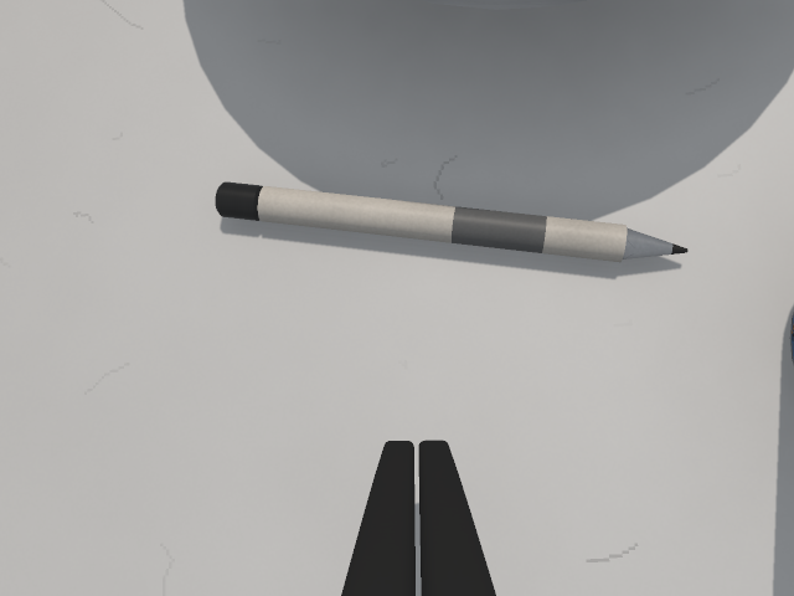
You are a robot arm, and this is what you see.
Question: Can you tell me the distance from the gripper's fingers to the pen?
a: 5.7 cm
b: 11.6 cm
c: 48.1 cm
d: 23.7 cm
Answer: a: 5.7 cm

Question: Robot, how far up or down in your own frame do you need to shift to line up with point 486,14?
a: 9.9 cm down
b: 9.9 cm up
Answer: b: 9.9 cm up

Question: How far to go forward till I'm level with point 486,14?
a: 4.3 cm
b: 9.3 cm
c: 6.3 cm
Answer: c: 6.3 cm

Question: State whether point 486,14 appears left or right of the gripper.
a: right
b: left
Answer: a: right

